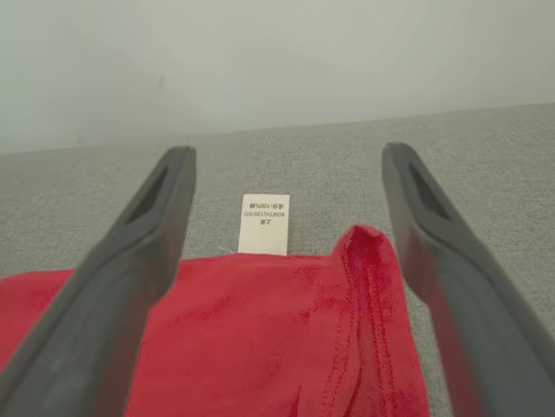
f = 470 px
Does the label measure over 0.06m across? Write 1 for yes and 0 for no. 0
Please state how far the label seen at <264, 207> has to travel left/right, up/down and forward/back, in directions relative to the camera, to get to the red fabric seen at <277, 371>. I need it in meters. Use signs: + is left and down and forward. -0.011, 0.058, -0.065
